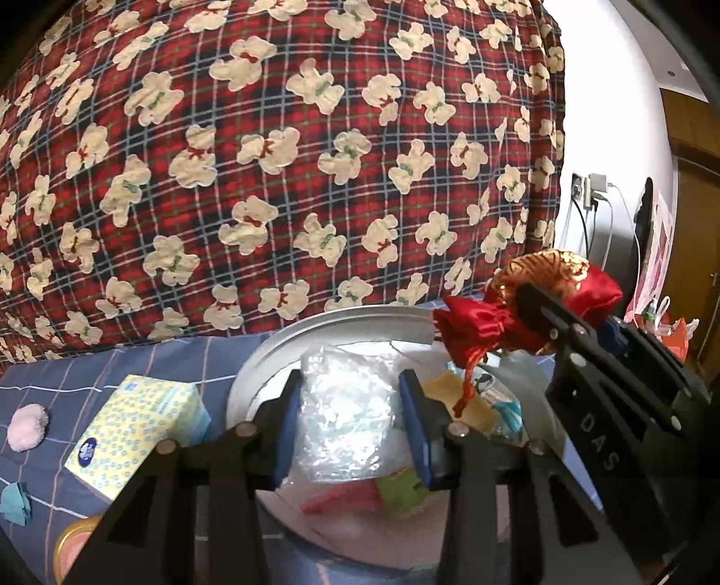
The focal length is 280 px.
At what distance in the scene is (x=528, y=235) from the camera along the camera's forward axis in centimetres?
48.7

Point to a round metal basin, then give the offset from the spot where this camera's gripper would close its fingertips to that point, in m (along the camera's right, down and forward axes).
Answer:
(360, 317), offset (0.010, -0.023, 0.187)

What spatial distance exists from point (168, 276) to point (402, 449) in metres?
0.337

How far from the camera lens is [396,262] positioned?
42.0 cm

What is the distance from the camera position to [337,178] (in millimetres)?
326

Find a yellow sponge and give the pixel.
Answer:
(472, 407)

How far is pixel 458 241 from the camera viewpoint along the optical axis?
0.429 meters

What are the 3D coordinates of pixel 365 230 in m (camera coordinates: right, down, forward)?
(0.018, -0.110, 0.380)

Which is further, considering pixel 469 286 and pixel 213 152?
pixel 469 286

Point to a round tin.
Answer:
[75, 543]

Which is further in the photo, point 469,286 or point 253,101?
point 469,286

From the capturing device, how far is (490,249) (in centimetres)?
46.7

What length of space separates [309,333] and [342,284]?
0.134 metres

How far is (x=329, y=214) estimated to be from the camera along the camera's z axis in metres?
0.350

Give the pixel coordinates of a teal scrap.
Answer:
[16, 502]

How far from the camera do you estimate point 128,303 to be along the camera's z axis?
0.284 meters

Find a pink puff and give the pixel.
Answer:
(27, 425)

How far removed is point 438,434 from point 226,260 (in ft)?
1.057

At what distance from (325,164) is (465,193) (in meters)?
0.233

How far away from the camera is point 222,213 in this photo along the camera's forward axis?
0.289 metres

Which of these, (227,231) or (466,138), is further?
(466,138)

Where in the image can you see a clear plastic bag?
[347, 419]

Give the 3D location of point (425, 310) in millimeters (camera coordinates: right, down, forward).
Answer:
(85, 3, 312)
